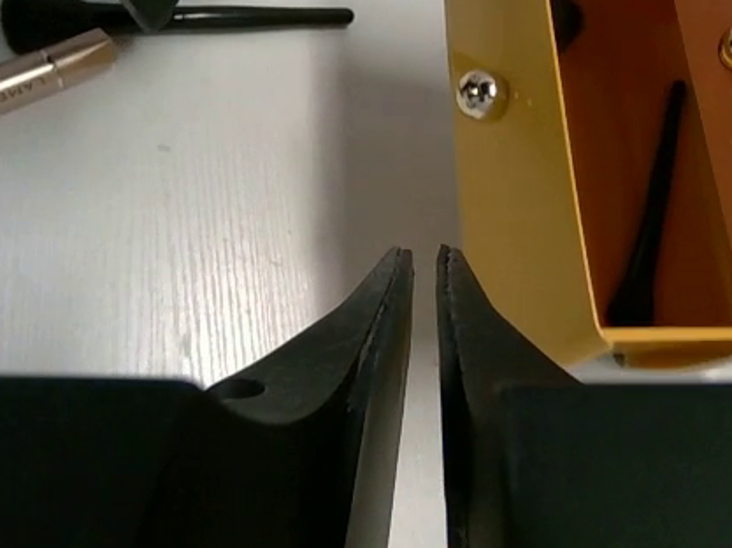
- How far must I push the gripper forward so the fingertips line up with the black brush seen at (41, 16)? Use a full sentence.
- To be level with the black brush seen at (41, 16), the gripper must still advance 19.7 centimetres.
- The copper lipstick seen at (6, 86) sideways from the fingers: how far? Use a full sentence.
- In the left-right direction, the copper lipstick seen at (6, 86) is displaced from the claw by 20.3 centimetres left.
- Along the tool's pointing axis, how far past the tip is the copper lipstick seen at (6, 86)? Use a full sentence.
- Along the gripper's pointing direction, the copper lipstick seen at (6, 86) lies ahead of the fingertips by 15.4 centimetres.
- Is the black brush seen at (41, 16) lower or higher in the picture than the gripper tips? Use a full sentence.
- In the picture, the black brush seen at (41, 16) appears higher than the gripper tips.
